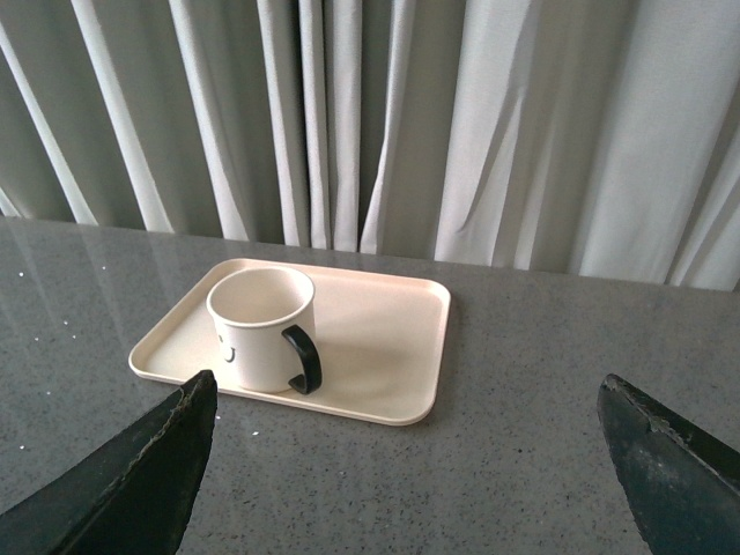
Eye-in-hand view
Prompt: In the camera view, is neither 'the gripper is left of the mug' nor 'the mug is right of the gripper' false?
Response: no

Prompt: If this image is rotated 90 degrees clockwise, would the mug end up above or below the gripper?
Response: above

